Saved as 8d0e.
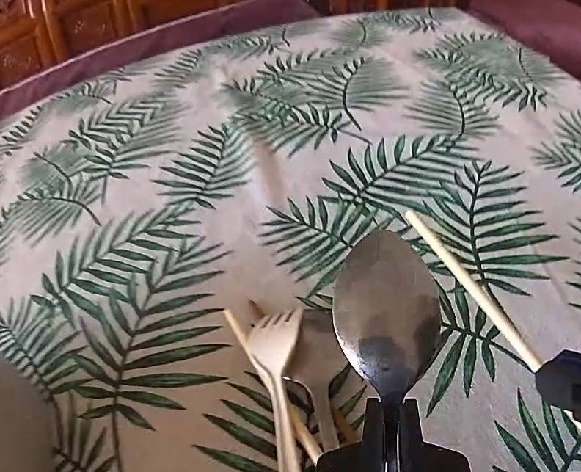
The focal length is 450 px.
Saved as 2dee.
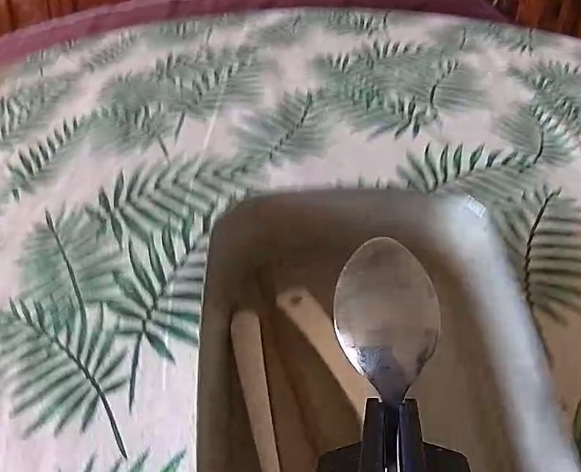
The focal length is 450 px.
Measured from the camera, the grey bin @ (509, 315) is six inches away.
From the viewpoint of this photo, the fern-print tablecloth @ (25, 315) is nine inches away.
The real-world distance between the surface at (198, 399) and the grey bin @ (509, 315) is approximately five inches.
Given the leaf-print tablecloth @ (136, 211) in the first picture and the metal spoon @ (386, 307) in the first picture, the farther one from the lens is the leaf-print tablecloth.
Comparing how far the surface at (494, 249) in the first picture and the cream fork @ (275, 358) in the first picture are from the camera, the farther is the surface at (494, 249) in the first picture.
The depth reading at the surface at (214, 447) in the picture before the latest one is seven inches.
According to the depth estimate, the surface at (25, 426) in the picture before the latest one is seven inches from the camera.
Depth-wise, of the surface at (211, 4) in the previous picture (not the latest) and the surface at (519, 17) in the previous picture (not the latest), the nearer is the surface at (519, 17) in the previous picture (not the latest).
